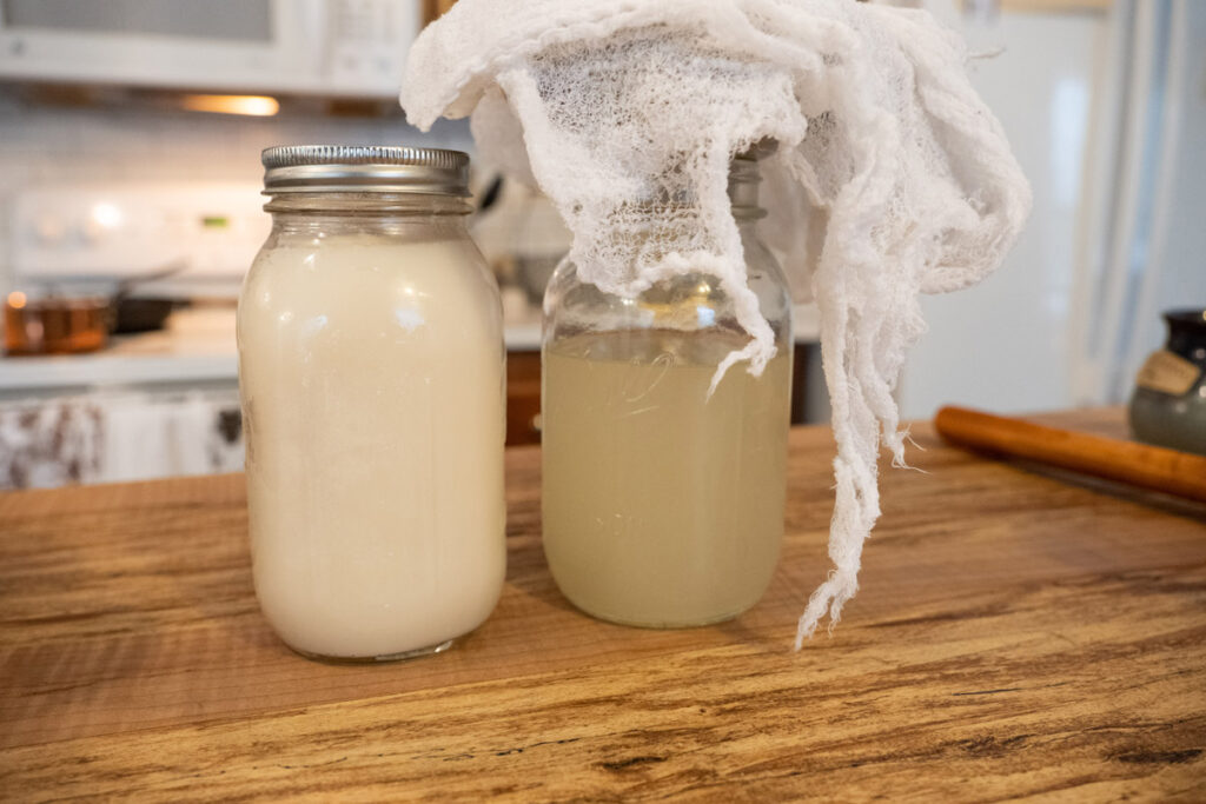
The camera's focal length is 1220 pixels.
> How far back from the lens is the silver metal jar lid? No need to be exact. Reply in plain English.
Measured from the camera, the silver metal jar lid is 41cm away.
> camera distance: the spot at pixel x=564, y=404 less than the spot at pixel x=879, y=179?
No.
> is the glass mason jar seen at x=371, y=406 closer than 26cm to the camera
No.
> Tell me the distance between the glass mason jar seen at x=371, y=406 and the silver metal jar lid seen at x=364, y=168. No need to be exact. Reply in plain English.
The segment joining the glass mason jar seen at x=371, y=406 and the silver metal jar lid seen at x=364, y=168 has a length of 8cm.
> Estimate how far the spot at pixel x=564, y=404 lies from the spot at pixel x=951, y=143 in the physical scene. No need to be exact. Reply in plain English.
The direct distance between the spot at pixel x=951, y=143 and the spot at pixel x=564, y=404 works out to 17cm.
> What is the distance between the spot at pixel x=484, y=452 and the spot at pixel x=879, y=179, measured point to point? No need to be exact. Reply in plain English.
The segment joining the spot at pixel x=484, y=452 and the spot at pixel x=879, y=179 has a length of 17cm.
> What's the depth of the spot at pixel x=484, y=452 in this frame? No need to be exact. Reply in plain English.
The depth of the spot at pixel x=484, y=452 is 45cm.
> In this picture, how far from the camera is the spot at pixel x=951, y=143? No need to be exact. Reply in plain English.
Looking through the camera, the spot at pixel x=951, y=143 is about 44cm away.
